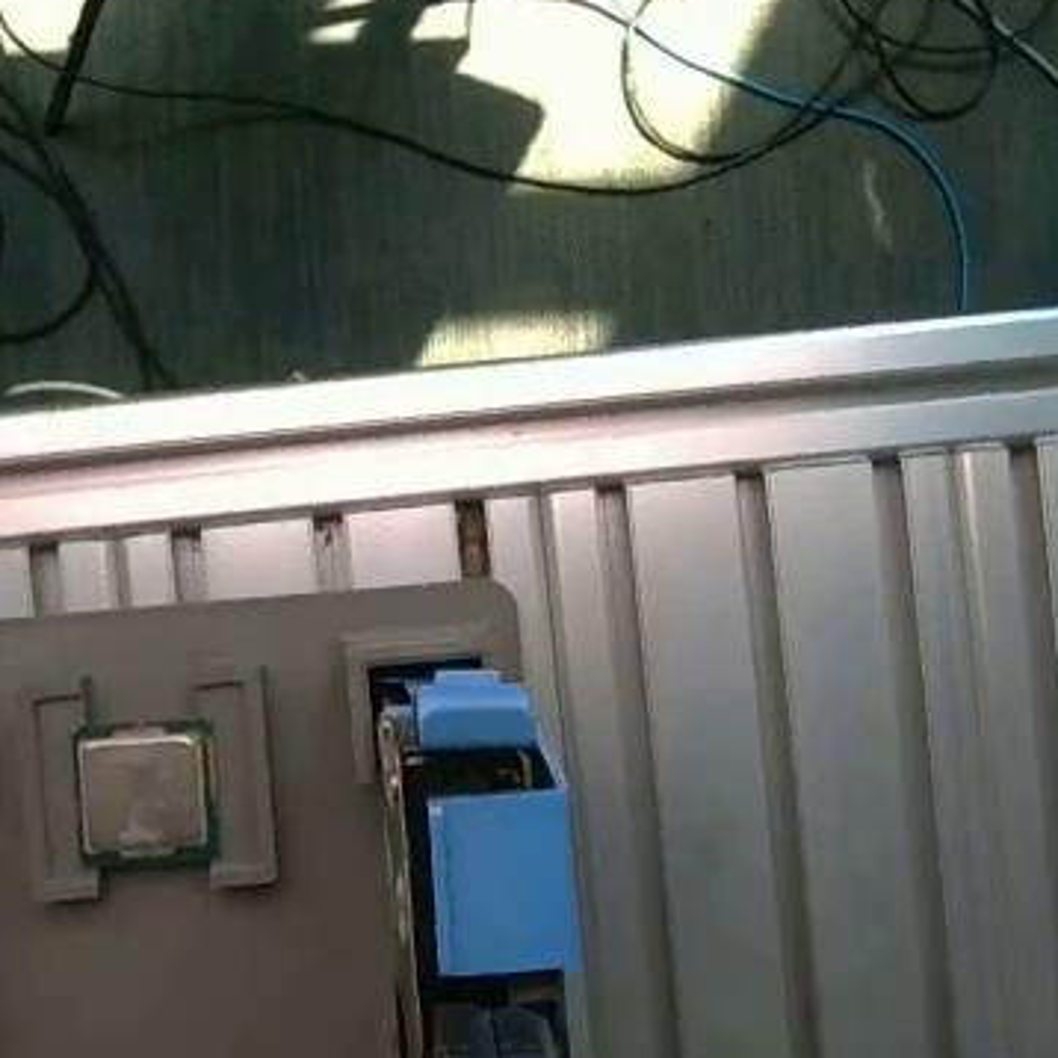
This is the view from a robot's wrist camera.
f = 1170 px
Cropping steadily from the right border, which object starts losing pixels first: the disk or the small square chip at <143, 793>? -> The disk.
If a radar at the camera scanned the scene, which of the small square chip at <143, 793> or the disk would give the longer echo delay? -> The small square chip.
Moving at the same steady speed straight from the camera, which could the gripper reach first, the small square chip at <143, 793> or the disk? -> The disk.
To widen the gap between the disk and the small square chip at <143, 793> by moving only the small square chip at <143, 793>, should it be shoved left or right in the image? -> Left.
